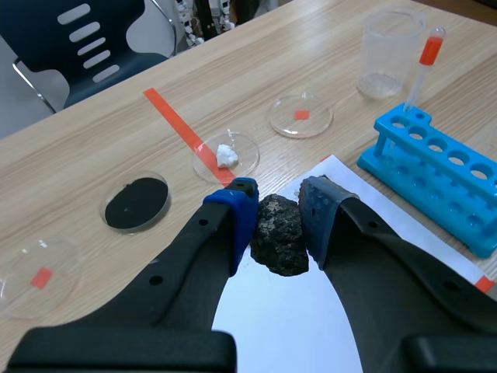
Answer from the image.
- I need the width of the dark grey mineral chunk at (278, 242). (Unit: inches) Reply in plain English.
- The breadth of the dark grey mineral chunk at (278, 242) is about 0.8 inches.
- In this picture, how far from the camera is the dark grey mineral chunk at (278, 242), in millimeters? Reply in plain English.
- The depth of the dark grey mineral chunk at (278, 242) is 134 millimeters.
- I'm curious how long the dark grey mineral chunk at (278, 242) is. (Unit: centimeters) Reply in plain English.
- At full length, the dark grey mineral chunk at (278, 242) measures close to 3.7 centimeters.
